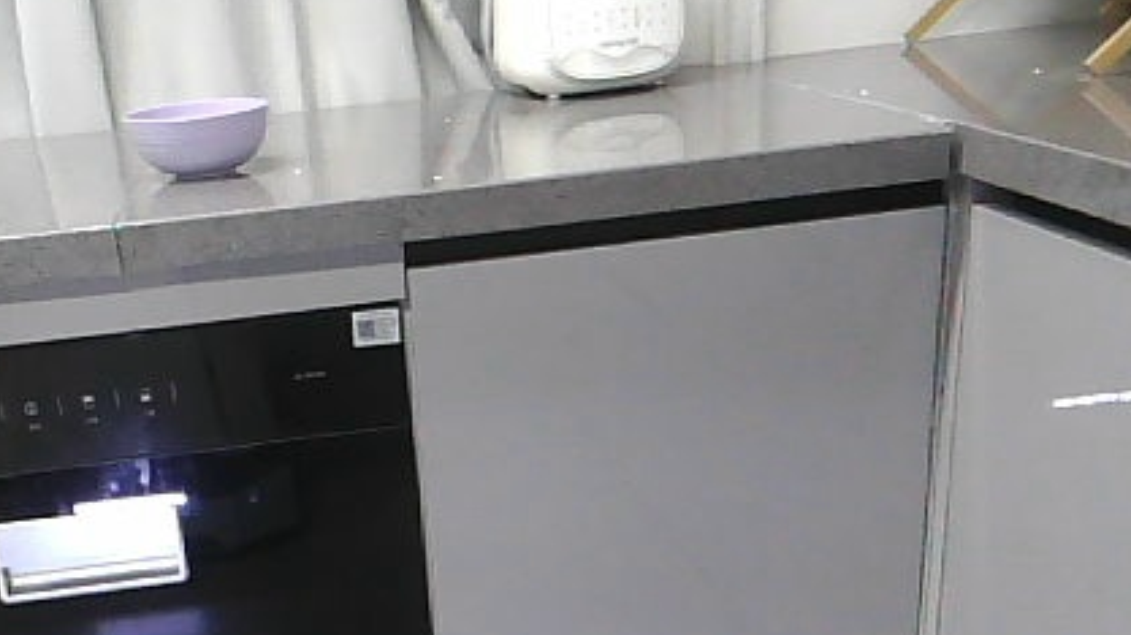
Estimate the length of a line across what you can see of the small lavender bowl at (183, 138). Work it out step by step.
Real size ≈ 11.3 cm
Endpoints: (134, 138), (261, 138)
Apparent size = 261 - 134 = 127 px
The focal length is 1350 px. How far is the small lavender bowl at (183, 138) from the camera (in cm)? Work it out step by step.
Depth = focal length × real size / apparent size = 1350 × 11.3 / 127 = 120.1 cm
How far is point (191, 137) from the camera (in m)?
1.182
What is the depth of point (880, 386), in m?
1.193
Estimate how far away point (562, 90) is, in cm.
149.9
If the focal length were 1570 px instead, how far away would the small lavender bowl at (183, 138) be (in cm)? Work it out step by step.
Depth = focal length × real size / apparent size = 1570 × 11.3 / 127 = 139.7 cm
